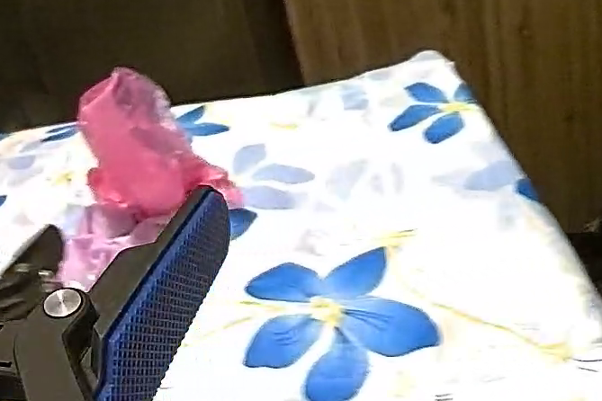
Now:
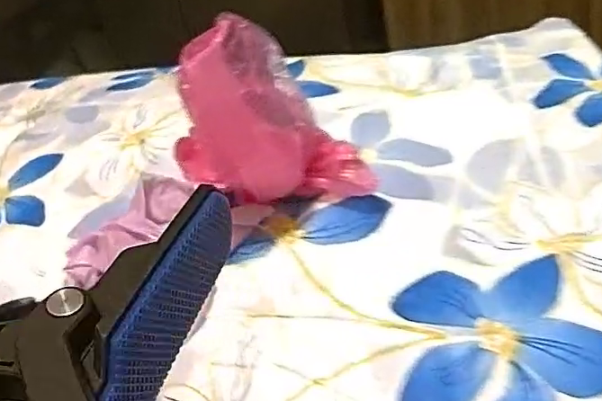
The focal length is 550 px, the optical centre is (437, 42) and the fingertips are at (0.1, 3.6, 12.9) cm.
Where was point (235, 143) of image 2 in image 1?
[128, 170]
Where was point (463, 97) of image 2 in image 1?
[331, 126]
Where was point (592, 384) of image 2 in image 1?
[399, 346]
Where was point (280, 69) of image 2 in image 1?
[165, 111]
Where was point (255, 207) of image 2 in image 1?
[150, 220]
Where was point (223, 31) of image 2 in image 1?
[114, 81]
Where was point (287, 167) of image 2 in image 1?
[170, 188]
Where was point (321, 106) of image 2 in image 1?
[210, 142]
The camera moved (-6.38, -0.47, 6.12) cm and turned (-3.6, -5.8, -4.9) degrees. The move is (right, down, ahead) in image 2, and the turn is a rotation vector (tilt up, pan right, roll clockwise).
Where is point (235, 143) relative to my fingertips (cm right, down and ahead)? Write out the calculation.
In image 1: (128, 170)
Lens distortion: too large to triangulate
Depth: about 23.7 cm
Right of the camera: about -9.3 cm
Down from the camera: about 4.6 cm
Offset = (right, down, depth) - fingertips = (-9.3, 4.6, 23.7) - (0.1, 3.6, 12.9) = (-9.4, 1.0, 10.8) cm
Between the fingers? no
